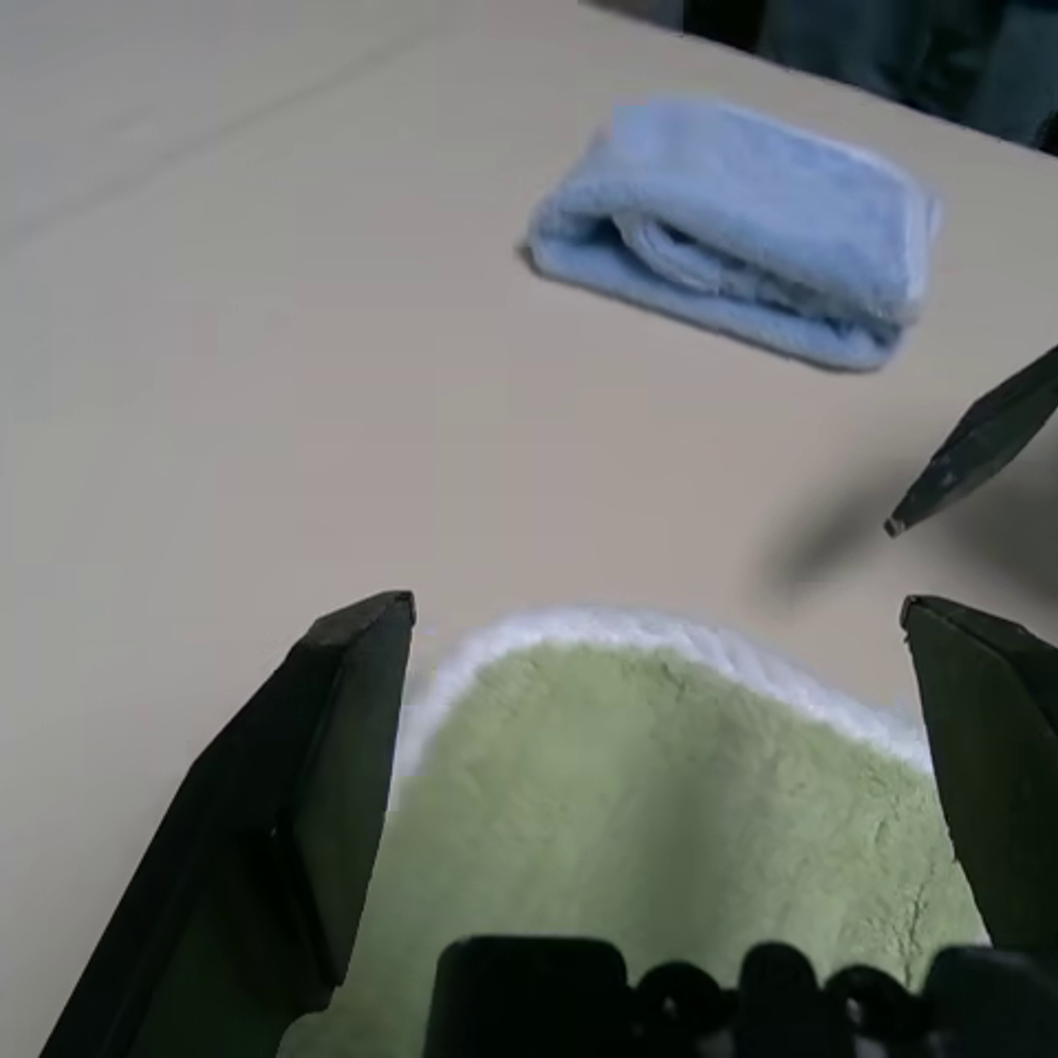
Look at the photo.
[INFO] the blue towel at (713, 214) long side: 142 millimetres.
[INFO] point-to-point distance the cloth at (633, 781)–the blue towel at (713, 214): 221 millimetres.
